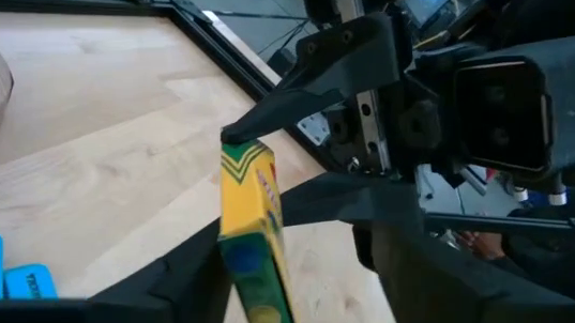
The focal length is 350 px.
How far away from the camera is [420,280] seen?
0.080 m

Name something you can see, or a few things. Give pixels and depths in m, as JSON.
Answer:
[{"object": "box", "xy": [250, 248], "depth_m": 0.076}]

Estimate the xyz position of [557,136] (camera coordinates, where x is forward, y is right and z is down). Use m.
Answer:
(0.130, 0.098, -0.009)

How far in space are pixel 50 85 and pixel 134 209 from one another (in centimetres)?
14.6

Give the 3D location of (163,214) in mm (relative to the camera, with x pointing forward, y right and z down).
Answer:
(296, -108, 46)

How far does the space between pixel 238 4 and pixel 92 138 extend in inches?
147.67

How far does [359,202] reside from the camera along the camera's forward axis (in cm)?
16.0

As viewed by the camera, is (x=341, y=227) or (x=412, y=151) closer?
(x=412, y=151)

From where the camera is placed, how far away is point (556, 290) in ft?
1.724

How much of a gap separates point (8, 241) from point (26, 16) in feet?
0.869

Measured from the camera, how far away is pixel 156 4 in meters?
0.531

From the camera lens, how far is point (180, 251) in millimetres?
77

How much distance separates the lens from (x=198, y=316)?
70 millimetres

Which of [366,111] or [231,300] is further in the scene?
[231,300]

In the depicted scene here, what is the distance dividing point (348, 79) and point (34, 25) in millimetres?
365

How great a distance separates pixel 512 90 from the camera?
13.8cm

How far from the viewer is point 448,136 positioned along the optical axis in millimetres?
167

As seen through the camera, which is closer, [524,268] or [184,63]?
[184,63]
